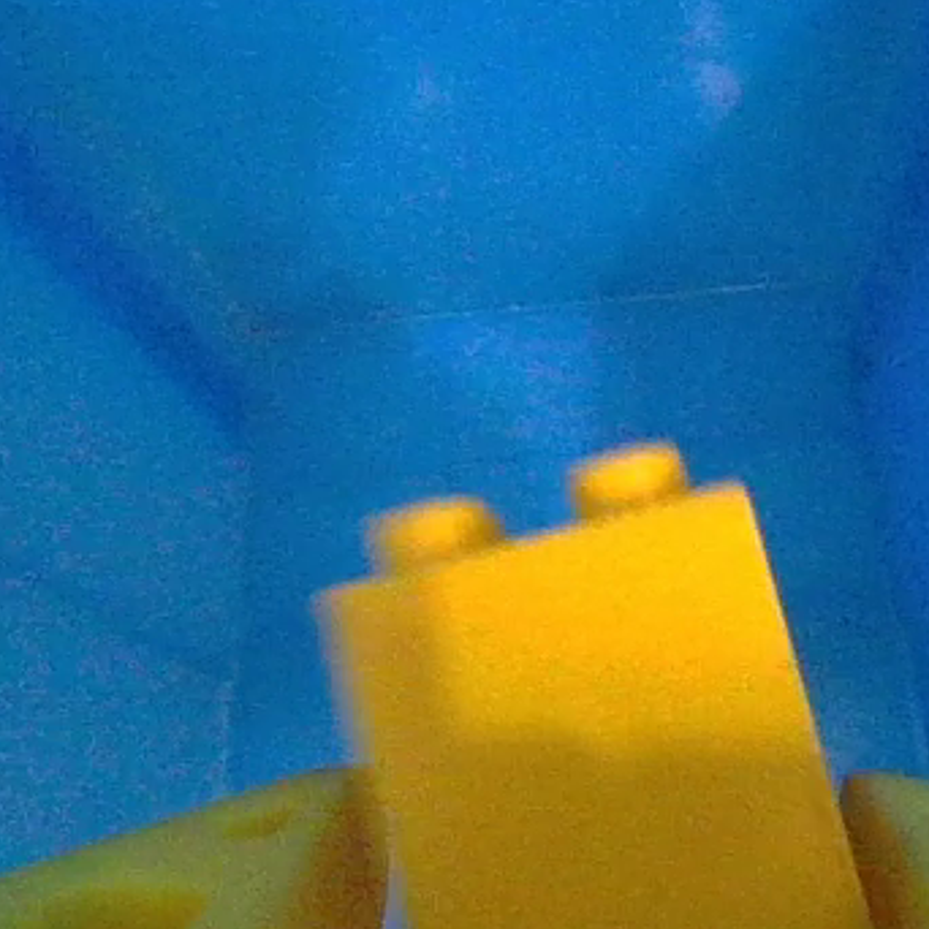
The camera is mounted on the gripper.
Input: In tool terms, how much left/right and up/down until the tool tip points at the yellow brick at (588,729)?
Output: Translate 0.1 cm left and 1.6 cm up.
